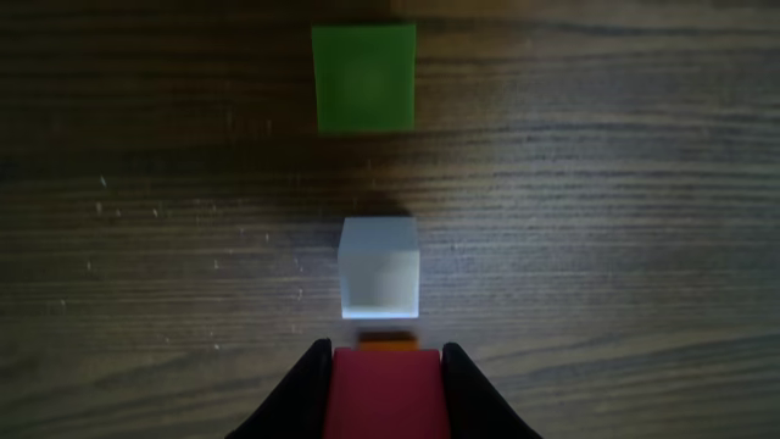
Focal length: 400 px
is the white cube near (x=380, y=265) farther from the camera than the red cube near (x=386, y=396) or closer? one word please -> farther
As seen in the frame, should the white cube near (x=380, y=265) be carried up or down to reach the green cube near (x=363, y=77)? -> up
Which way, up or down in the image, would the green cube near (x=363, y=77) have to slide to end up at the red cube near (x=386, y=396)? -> down
